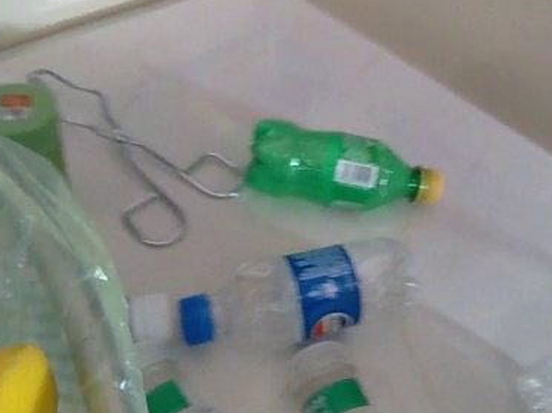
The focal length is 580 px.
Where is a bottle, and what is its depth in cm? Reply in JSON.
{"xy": [323, 167], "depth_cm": 44.8}
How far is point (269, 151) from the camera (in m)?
0.451
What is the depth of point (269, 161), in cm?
45.0
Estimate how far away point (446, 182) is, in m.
0.543
